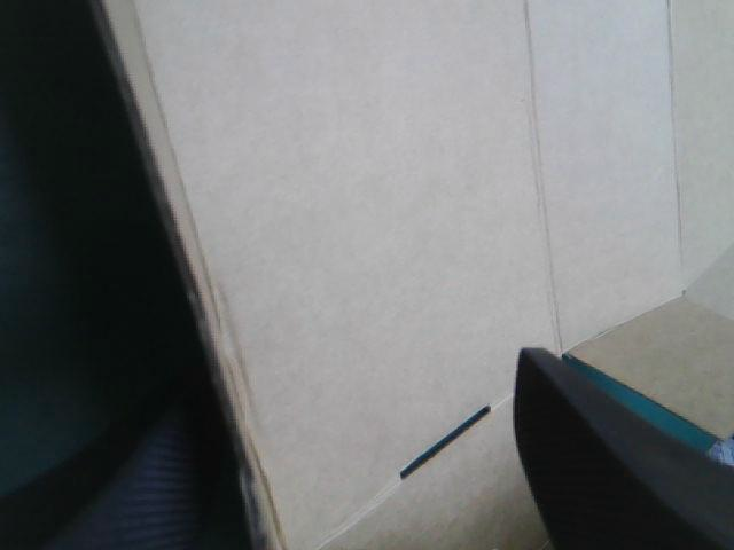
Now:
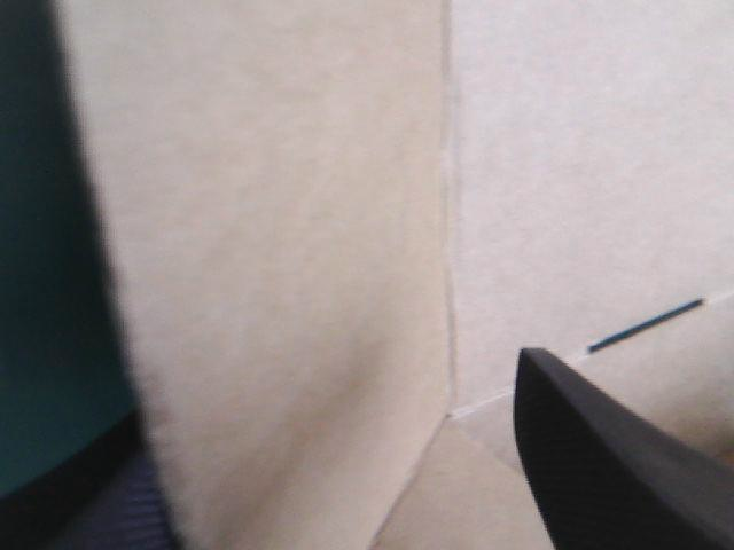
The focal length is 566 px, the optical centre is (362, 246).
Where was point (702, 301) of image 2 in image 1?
[488, 409]
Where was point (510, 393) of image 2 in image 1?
[337, 536]
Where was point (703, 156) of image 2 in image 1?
[448, 294]
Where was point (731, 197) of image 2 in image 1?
[482, 320]
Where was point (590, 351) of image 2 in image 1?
[402, 476]
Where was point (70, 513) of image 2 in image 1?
on the gripper
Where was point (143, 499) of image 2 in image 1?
on the gripper
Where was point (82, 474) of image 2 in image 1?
on the gripper
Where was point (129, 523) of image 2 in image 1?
on the gripper
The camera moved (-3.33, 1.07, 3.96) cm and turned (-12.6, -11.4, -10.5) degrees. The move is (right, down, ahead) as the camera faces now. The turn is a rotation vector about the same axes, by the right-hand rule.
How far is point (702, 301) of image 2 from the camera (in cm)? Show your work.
Match in image 1: (488, 409)
Lens distortion: small
Without the rotation = (488, 409) rotated by (12.6, 11.4, 10.5) degrees = (583, 317)
Disparity in x = 583 − 702 = -119 px
Pixels from centre = 583 − 362 = 221 px
Depth = (focal length × move right − pixels from centre × move ahead) / disparity = (566 × (-3.33) − 221 × 3.96) / (-119) = (-1884.78 − 875.16) / (-119) = -2759.94 / (-119) = 23.2 cm
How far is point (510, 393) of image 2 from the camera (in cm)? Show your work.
Match in image 1: (337, 536)
Lens distortion: small
Without the rotation = (337, 536) rotated by (12.6, 11.4, 10.5) degrees = (410, 395)
Disparity in x = 410 − 510 = -100 px
Pixels from centre = 410 − 362 = 48 px
Depth = (focal length × move right − pixels from centre × move ahead) / disparity = (566 × (-3.33) − 48 × 3.96) / (-100) = (-1884.78 − 190.08) / (-100) = -2074.86 / (-100) = 20.7 cm
